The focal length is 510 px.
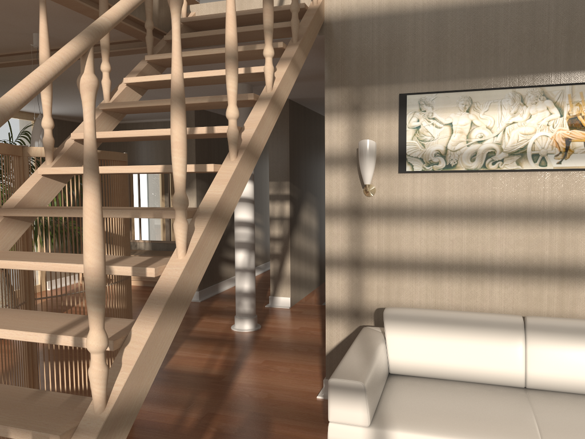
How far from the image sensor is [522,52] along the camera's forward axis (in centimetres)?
293

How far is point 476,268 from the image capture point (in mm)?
3091

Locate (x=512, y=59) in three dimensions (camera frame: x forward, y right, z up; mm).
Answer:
(2947, 1281, 932)

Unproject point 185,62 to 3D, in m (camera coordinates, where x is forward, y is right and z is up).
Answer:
(3.04, -0.64, 0.94)

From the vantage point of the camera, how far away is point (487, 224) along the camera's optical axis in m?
3.05

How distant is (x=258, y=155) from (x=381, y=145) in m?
1.24

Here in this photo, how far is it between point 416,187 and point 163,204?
5.15 metres

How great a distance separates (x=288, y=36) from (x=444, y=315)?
1887 mm

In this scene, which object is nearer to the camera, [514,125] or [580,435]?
[580,435]

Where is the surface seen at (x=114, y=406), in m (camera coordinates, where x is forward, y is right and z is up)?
(1.31, -0.46, -0.48)

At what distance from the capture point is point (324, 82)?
483 centimetres

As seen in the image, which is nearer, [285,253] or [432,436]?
[432,436]

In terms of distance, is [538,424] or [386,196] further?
[386,196]

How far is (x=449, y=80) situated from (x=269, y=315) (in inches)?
133

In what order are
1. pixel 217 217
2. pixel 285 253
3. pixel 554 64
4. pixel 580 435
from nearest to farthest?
1. pixel 217 217
2. pixel 580 435
3. pixel 554 64
4. pixel 285 253

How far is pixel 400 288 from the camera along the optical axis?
128 inches

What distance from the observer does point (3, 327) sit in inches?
60.9

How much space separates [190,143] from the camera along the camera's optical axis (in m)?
6.16

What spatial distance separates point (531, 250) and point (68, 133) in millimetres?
6539

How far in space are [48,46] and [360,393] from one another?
2087 mm

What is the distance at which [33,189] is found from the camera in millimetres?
2218

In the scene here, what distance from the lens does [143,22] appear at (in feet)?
10.5

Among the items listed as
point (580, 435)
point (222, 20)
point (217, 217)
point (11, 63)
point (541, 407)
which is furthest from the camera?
point (11, 63)
